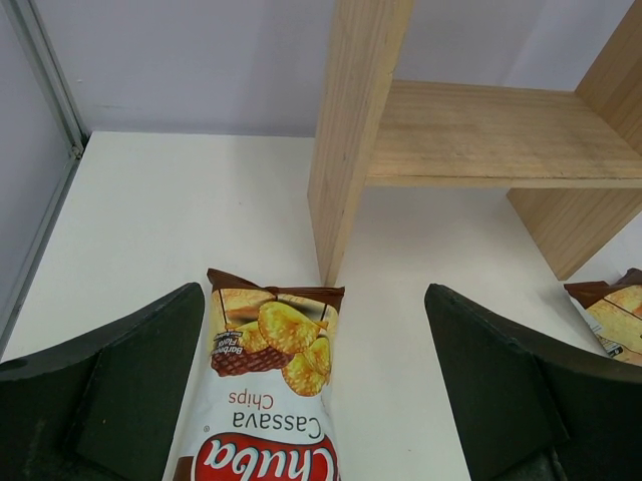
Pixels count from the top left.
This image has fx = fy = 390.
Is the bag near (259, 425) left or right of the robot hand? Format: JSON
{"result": "left"}
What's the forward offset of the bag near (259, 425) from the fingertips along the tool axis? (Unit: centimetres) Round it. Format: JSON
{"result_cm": 2}
